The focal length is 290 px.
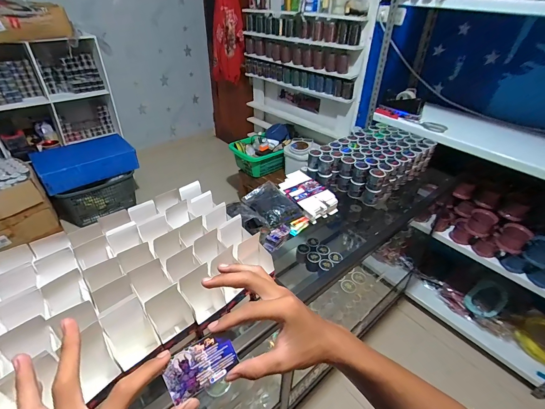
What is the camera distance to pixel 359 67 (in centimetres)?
179.0

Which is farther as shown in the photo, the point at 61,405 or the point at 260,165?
the point at 260,165

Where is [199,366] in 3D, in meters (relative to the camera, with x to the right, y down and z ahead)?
(-0.074, 0.166, 0.292)

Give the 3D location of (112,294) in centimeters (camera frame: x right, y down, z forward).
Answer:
(-32.3, 18.1, 57.7)

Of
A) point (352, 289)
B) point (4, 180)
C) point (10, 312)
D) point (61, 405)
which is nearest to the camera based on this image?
point (61, 405)

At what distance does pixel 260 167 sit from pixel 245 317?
185.6 centimetres

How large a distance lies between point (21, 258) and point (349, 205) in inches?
47.88

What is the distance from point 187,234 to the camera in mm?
727

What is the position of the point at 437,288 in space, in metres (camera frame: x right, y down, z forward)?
(0.975, 0.498, 1.690)

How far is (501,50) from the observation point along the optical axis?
1.250 meters

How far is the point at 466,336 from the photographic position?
1574 millimetres

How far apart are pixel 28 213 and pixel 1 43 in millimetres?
1135

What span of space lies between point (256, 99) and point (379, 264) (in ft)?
5.741

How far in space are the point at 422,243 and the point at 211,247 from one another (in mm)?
1271

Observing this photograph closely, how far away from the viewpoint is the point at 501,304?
1637 mm

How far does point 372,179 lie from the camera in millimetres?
1024

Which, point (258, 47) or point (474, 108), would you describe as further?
point (258, 47)

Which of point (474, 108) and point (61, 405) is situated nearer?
point (61, 405)

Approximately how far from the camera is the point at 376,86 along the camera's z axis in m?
1.372

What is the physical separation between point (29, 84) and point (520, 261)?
125.70 inches

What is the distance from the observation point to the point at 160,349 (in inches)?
21.66

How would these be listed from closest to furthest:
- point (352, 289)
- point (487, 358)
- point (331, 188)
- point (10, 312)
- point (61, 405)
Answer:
point (61, 405)
point (10, 312)
point (352, 289)
point (331, 188)
point (487, 358)

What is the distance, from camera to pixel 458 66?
142.1 cm
